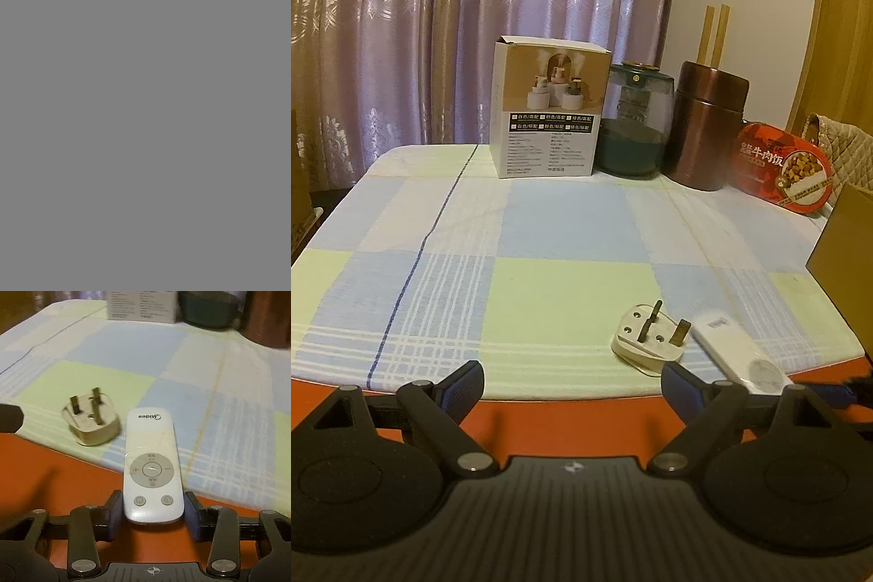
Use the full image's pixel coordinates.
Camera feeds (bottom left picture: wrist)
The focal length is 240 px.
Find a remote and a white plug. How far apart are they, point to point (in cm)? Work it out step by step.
Remote: at (152, 467), depth ≈ 15.4 cm
White plug: at (91, 421), depth ≈ 20.1 cm
Gap in the image plane ≈ 6.2 cm
Depth gap = 20.1 - 15.4 = 4.7 cm
Total distance = sqrt(gap in the image plane^2 + depth gap^2) = sqrt(6.2^2 + 4.7^2) = 7.8 cm
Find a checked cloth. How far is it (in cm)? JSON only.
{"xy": [217, 372], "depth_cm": 30.1}
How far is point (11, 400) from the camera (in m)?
0.249
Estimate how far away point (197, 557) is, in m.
0.144
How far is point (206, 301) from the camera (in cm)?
36.8
